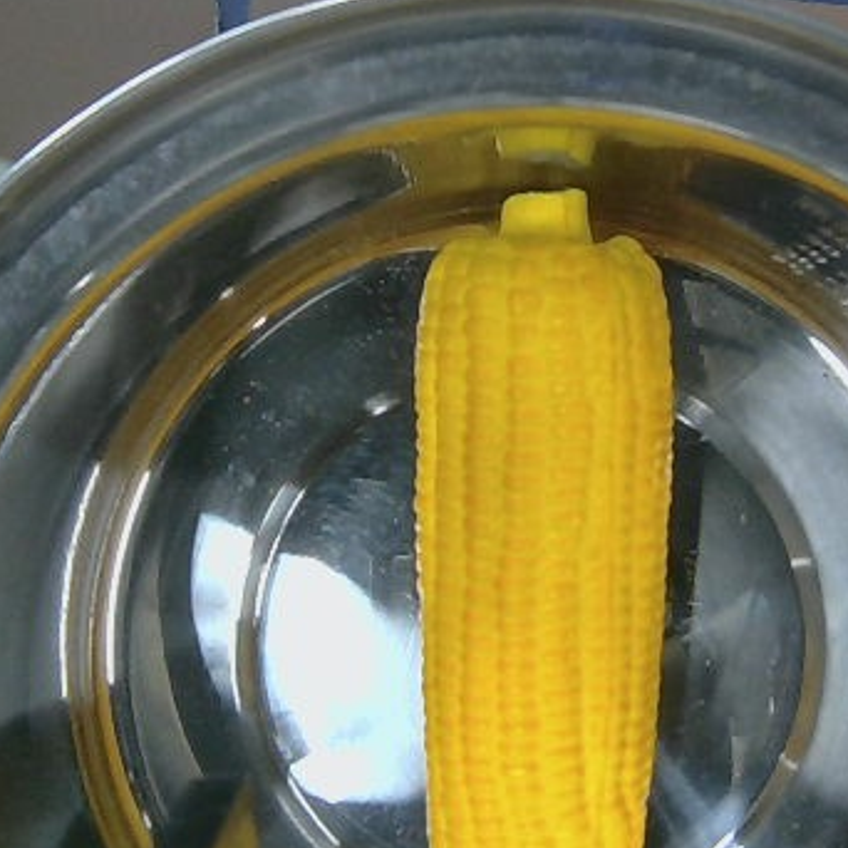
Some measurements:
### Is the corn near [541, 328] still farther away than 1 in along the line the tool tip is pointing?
yes

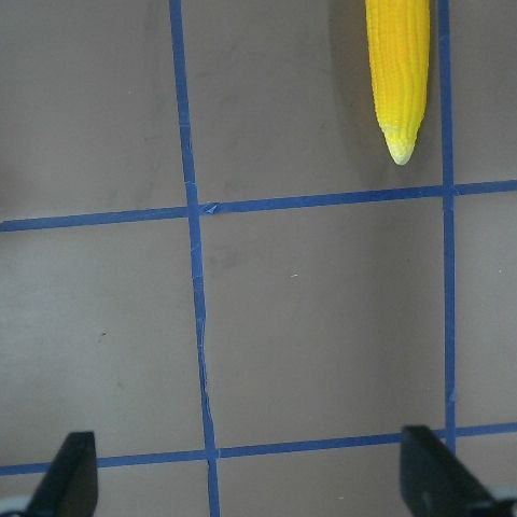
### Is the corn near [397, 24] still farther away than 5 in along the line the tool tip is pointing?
yes

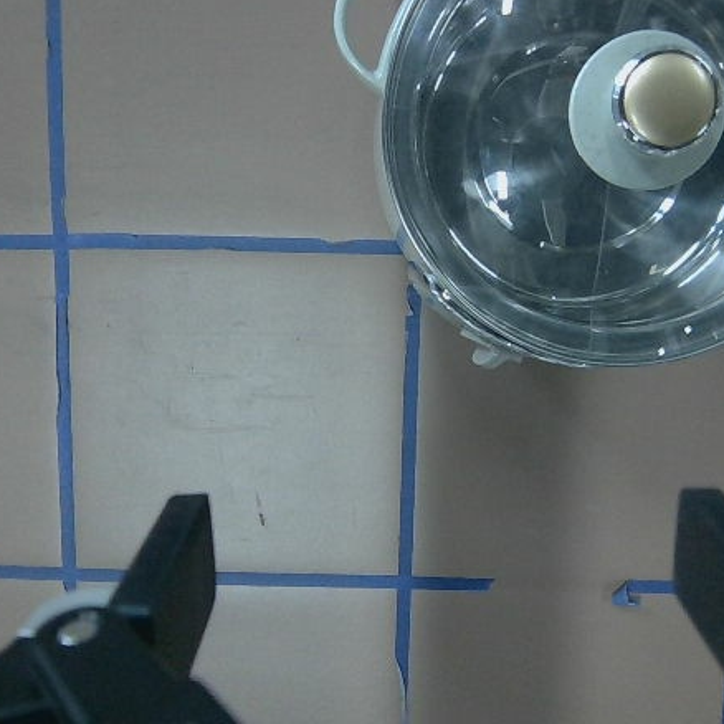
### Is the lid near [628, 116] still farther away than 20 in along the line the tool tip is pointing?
no

